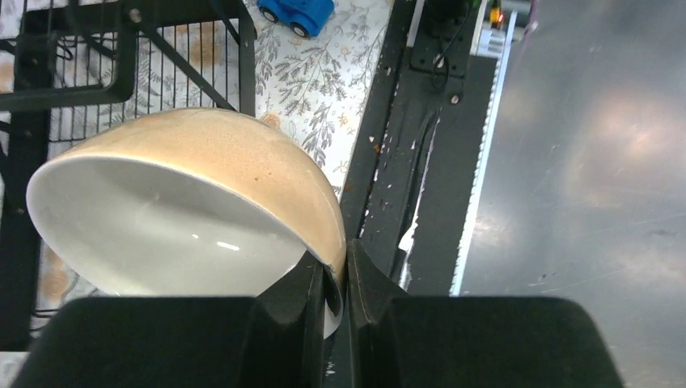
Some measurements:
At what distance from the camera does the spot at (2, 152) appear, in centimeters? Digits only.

40.8

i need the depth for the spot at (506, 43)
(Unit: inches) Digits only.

17.3

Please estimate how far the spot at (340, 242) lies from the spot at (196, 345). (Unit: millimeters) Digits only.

91

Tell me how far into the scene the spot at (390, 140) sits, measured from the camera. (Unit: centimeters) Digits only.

43.8

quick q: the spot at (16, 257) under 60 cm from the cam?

yes

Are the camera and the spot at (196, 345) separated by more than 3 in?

no

